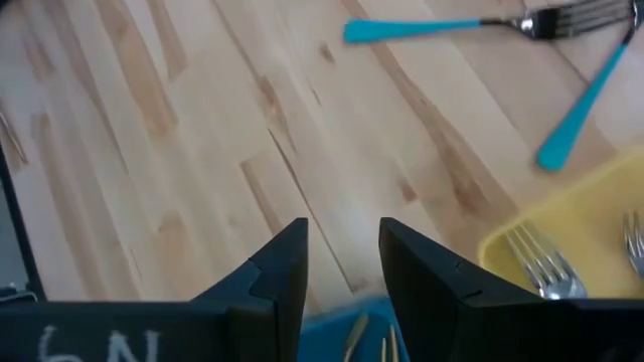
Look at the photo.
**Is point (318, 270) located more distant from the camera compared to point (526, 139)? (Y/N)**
Y

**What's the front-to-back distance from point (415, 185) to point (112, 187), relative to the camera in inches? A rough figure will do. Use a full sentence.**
The distance from the camera to point (112, 187) minus the distance to point (415, 185) comes out to 4 inches.

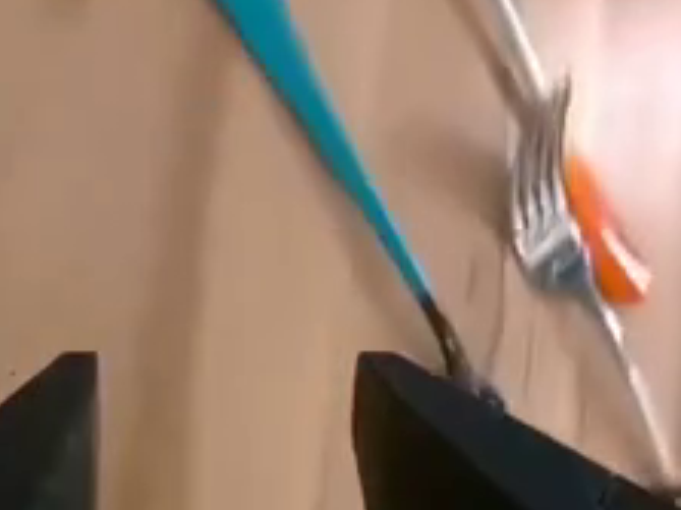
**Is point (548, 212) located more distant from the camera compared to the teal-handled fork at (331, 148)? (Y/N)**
Y

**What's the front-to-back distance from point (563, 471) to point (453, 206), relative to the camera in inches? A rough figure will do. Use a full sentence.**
The distance from the camera to point (453, 206) minus the distance to point (563, 471) comes out to 9 inches.

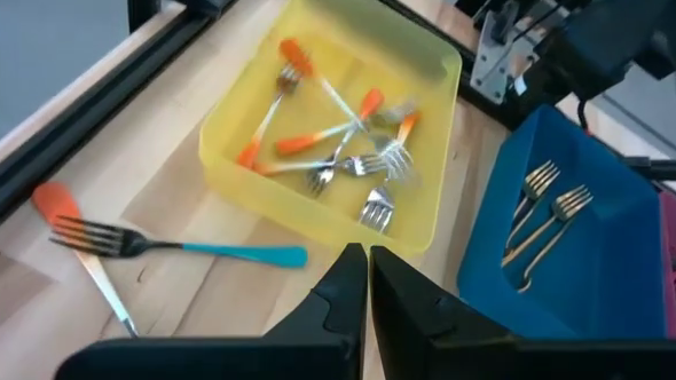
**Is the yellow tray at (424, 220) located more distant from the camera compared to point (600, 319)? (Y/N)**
N

